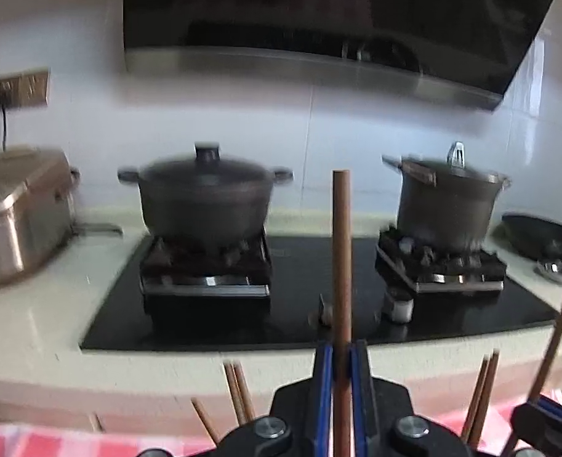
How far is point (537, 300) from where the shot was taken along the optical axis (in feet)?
2.004

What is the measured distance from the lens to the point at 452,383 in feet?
1.385

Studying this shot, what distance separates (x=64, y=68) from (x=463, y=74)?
96.7cm

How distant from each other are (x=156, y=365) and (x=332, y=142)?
2.252 feet

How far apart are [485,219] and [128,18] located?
809 millimetres

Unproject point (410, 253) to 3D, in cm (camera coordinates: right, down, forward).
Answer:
(23.9, 4.5, 67.4)

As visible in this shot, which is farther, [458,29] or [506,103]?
[506,103]

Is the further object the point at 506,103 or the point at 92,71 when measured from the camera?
the point at 506,103

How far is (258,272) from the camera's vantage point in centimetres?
60.6

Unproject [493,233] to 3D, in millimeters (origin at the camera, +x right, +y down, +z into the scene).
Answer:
(637, 7, 1018)

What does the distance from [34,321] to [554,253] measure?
1.130m

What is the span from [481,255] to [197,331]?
1.786ft

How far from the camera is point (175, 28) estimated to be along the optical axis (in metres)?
0.673

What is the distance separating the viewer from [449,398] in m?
0.444

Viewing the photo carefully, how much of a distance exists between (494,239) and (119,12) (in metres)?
1.200

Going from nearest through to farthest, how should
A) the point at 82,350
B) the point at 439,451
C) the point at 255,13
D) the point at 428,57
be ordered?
the point at 439,451 → the point at 82,350 → the point at 255,13 → the point at 428,57

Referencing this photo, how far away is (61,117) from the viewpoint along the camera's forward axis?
0.815 m

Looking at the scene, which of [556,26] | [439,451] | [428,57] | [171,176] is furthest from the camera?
[556,26]

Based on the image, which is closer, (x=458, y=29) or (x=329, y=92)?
(x=458, y=29)

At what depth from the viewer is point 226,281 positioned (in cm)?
60.0

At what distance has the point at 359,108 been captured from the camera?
90.5cm

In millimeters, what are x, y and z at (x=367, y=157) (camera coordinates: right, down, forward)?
(218, -183, 946)

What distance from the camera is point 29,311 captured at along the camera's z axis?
1.635ft
